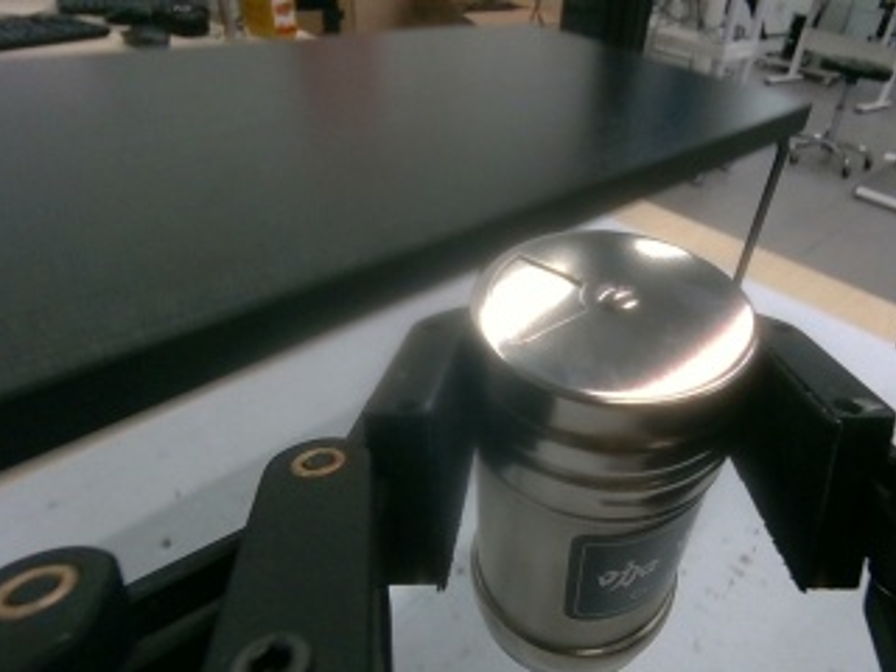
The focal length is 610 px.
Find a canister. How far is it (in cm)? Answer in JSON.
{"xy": [606, 449], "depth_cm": 6.7}
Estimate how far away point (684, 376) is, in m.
0.07
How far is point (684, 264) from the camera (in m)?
0.09
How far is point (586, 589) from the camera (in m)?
0.08
